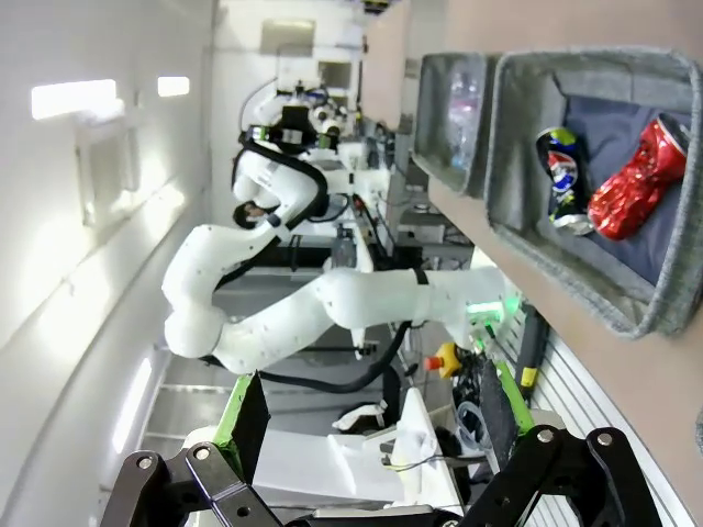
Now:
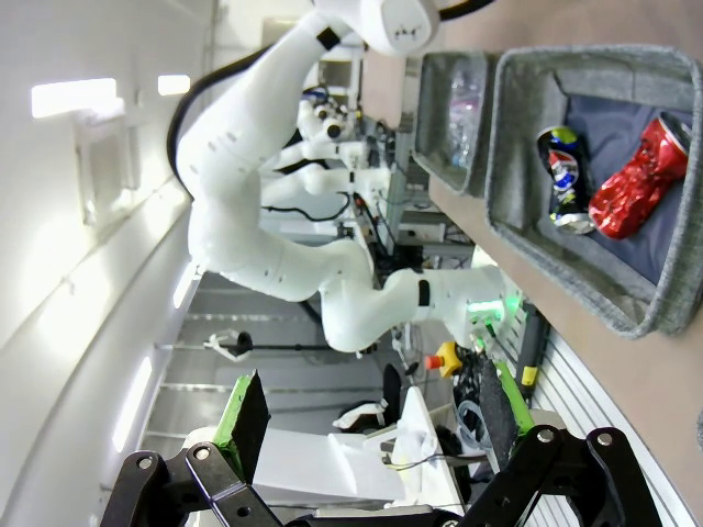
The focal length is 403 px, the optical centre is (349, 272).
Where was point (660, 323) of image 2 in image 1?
[659, 324]
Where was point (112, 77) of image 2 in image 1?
[112, 78]
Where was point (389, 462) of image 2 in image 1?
[388, 463]
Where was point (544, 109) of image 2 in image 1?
[543, 110]
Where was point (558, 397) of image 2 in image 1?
[557, 398]
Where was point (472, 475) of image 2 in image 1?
[472, 476]
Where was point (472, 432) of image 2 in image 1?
[472, 433]
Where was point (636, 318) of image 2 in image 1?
[635, 319]
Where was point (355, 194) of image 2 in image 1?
[354, 196]
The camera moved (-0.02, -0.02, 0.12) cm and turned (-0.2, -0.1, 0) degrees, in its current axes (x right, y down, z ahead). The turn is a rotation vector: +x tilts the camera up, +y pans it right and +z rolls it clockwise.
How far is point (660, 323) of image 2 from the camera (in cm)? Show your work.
In image 1: (659, 324)
Lens distortion: too large to triangulate
Estimated depth ≈ 24.6 cm
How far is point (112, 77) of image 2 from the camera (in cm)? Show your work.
In image 1: (112, 78)
Lens distortion: too large to triangulate
Estimated depth ≈ 235.3 cm
